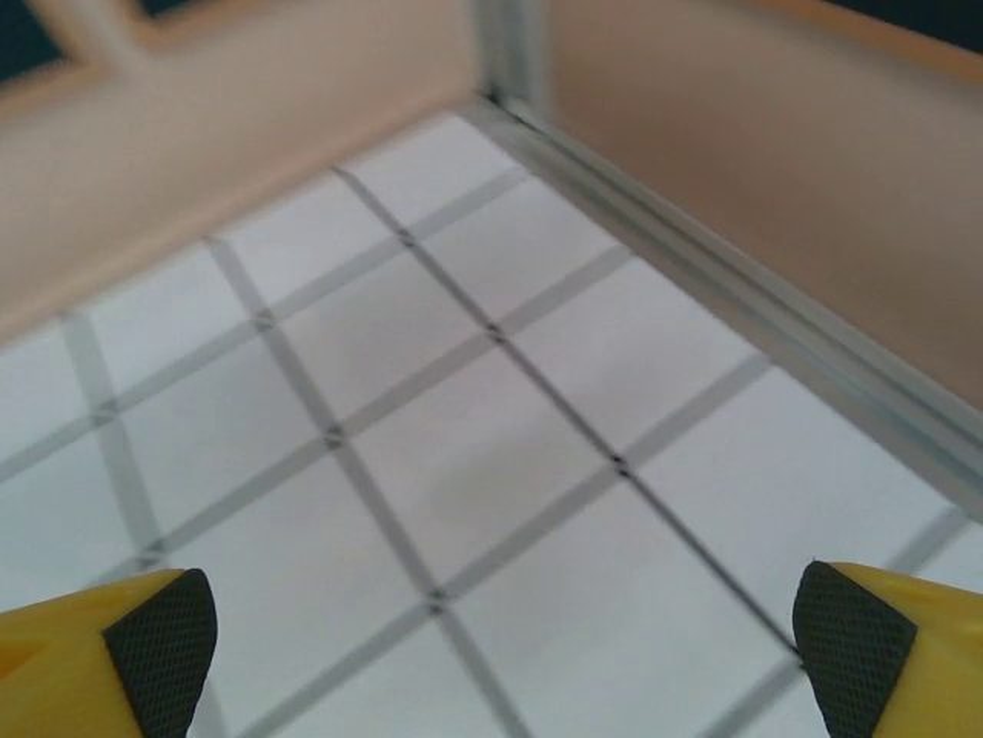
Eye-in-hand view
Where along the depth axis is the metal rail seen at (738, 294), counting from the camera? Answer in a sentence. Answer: The image puts the metal rail seen at (738, 294) at a depth of 12.7 inches.
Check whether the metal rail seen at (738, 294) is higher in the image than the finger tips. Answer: Yes.
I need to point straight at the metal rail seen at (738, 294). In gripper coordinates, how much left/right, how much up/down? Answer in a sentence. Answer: The in-plane displacement from the gripper axis to the metal rail seen at (738, 294) amounts to 5.1 inches right and 1.3 inches down.
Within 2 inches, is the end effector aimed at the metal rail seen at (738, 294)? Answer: No.
